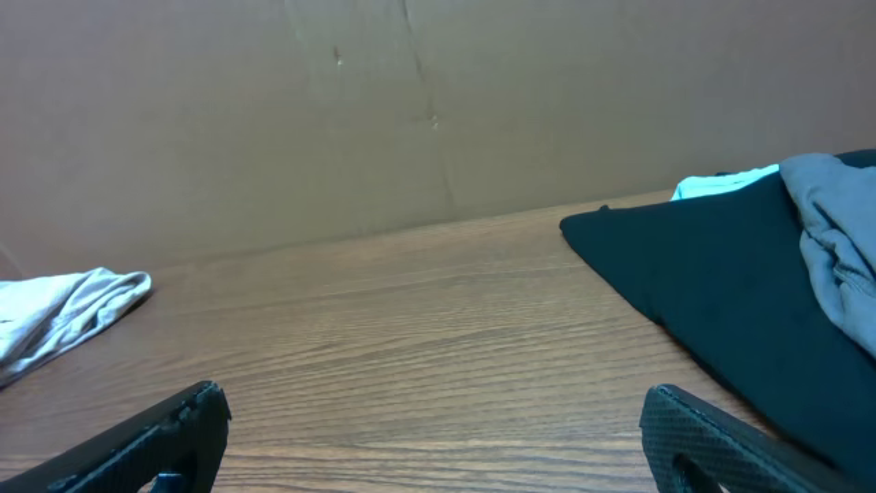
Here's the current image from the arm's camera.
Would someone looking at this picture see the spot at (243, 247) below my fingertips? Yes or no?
No.
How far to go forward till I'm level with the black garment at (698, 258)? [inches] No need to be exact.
The black garment at (698, 258) is 12 inches ahead.
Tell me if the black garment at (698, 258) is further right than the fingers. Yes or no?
yes
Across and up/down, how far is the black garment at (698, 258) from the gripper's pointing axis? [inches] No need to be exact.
It's 9 inches to the right and 4 inches down in the gripper's frame.
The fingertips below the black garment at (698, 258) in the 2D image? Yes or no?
Yes.
